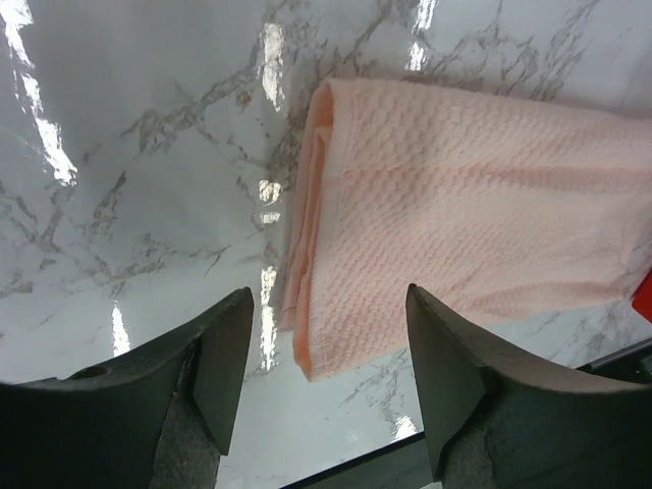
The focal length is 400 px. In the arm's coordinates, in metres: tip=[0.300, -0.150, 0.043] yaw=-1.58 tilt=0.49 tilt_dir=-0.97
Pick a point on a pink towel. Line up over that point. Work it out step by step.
Pink towel: at (499, 203)
Where the gripper would land: (315, 276)
Gap right in the picture ≈ 0.090 m
Gap up in the picture ≈ 0.013 m
Picture right, in the arm's axes = (cos(yaw), sin(yaw)) = (cos(-1.58), sin(-1.58)) = (-0.009, -1.000)
Picture up, in the arm's axes = (-sin(yaw), cos(yaw)) = (1.000, -0.009)
Move = gap right × picture right + gap up × picture up = 0.090 × (-0.009, -1.000) + 0.013 × (1.000, -0.009) = (0.012, -0.090) m
Target = tip + move = (0.300, -0.150) + (0.012, -0.090) = (0.312, -0.240) m
Distance to move = √(0.012² + (-0.090)²) = 0.091 m
Lined up to begin with (within 0.02 m)? 0.091 ≥ 0.02, so no
